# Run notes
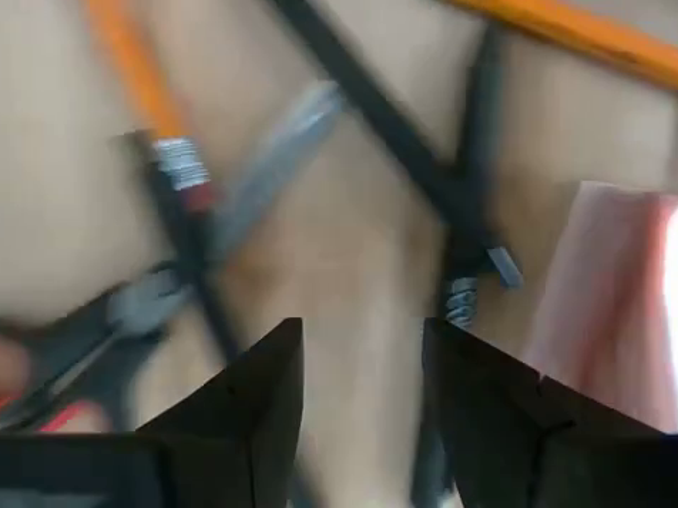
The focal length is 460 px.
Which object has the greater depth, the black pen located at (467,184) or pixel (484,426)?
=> The black pen located at (467,184)
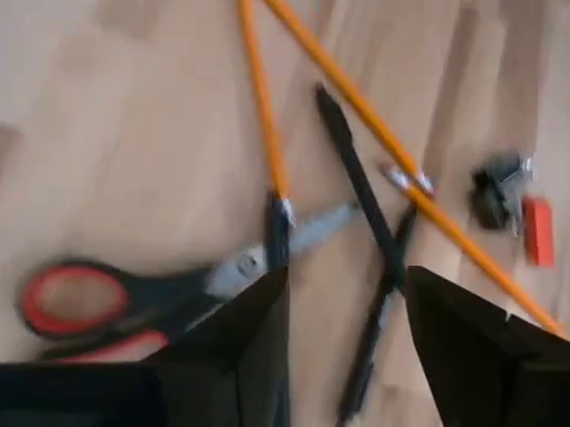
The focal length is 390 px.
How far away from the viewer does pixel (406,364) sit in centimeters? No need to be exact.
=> About 23 centimetres
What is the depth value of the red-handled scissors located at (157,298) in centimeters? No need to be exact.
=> About 20 centimetres
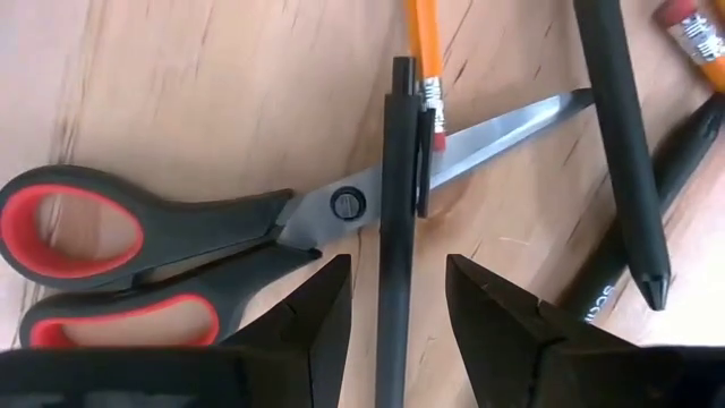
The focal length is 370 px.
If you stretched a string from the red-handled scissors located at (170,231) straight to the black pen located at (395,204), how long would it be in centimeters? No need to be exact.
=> About 7 centimetres
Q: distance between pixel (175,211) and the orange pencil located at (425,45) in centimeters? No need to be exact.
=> About 9 centimetres
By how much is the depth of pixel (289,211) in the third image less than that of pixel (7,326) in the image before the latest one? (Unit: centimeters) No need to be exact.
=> 8 centimetres
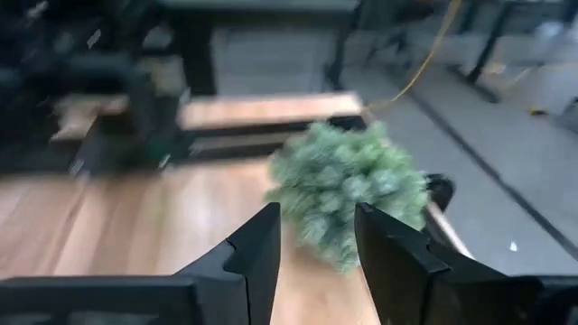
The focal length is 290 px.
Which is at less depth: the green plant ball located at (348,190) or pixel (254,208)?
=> The green plant ball located at (348,190)
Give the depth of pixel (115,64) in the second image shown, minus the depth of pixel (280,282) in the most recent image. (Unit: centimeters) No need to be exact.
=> -9 centimetres
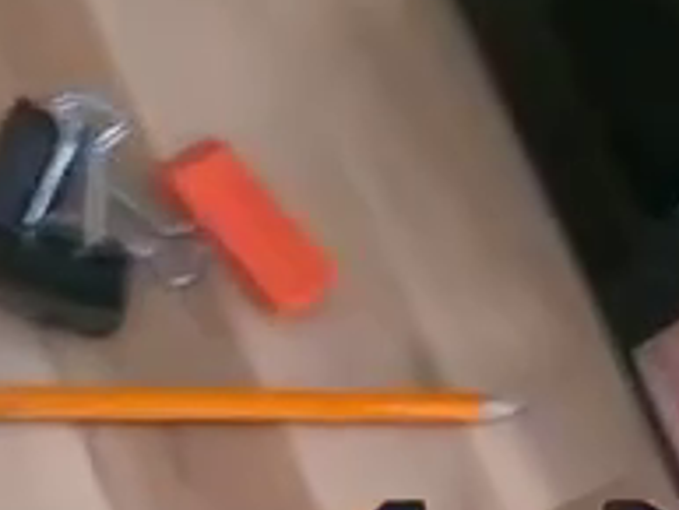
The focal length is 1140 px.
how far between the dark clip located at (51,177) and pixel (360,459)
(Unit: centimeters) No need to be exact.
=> About 10 centimetres
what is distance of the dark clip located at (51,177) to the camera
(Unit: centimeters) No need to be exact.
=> About 27 centimetres
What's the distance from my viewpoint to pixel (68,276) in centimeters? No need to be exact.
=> About 27 centimetres
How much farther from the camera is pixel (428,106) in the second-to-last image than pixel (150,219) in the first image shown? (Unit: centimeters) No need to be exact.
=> 218 centimetres
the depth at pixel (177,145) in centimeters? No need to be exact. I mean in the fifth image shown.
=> About 30 centimetres
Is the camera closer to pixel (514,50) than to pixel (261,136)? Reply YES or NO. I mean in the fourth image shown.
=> NO
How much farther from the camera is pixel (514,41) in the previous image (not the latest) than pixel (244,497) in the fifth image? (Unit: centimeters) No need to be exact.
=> 308 centimetres
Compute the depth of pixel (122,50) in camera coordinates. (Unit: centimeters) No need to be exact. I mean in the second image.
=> About 22 centimetres
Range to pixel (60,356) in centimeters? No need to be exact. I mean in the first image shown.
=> About 15 centimetres
